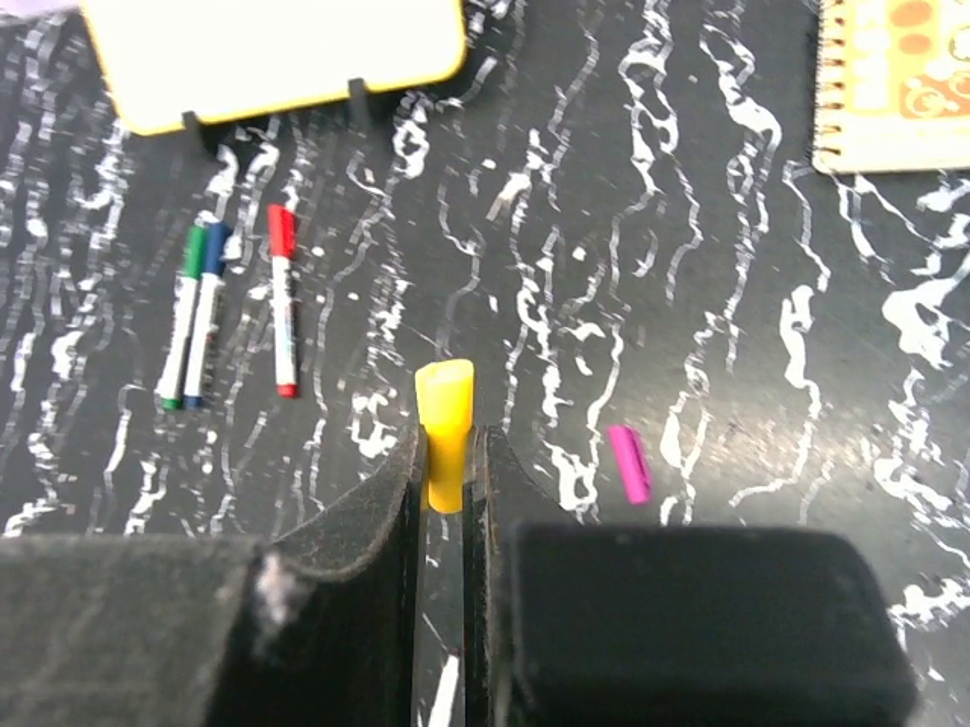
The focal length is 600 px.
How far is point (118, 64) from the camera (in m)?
0.455
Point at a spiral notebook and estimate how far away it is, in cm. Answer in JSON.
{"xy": [894, 56], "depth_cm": 30.0}
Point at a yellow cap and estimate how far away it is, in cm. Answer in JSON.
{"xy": [446, 382], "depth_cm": 13.6}
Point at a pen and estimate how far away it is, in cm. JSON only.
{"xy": [203, 332], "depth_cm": 43.7}
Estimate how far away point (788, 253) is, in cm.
31.2
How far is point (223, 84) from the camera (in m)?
0.432
